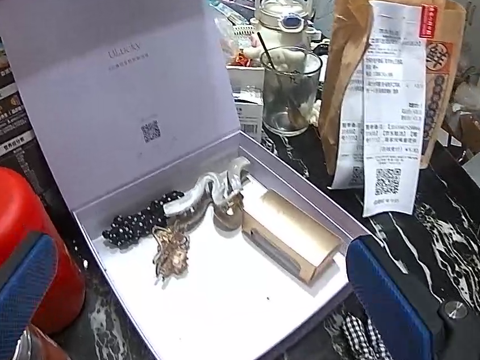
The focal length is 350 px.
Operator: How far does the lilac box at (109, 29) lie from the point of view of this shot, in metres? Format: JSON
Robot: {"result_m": 0.327}
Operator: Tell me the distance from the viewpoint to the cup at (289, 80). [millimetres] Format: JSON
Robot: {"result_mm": 477}
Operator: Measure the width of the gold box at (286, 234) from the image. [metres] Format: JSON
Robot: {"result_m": 0.058}
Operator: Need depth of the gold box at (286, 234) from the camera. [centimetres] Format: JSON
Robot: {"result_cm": 32.7}
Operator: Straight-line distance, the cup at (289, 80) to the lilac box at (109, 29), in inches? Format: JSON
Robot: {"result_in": 10.4}
